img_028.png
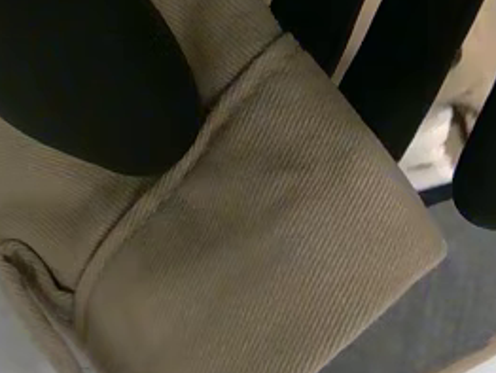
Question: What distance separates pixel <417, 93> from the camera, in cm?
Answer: ~13.5 centimeters.

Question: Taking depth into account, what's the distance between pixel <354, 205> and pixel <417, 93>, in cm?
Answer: ~3.9 centimeters.

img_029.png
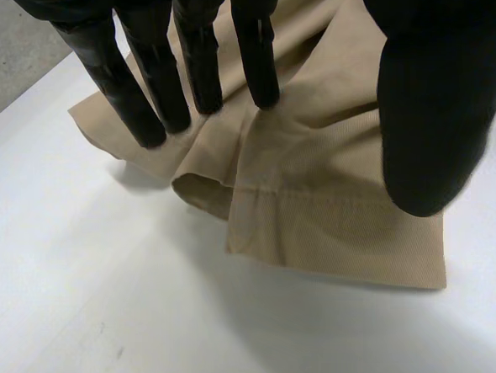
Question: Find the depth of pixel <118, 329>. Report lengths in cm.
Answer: ~18.9 centimeters.

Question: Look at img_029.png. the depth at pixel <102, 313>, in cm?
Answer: ~19.8 centimeters.

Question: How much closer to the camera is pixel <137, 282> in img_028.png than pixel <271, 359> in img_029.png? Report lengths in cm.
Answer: 3.6 centimeters.

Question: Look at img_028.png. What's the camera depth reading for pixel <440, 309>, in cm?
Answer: ~19.6 centimeters.

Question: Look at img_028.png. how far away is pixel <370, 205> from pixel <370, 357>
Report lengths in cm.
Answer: ~8.4 centimeters.

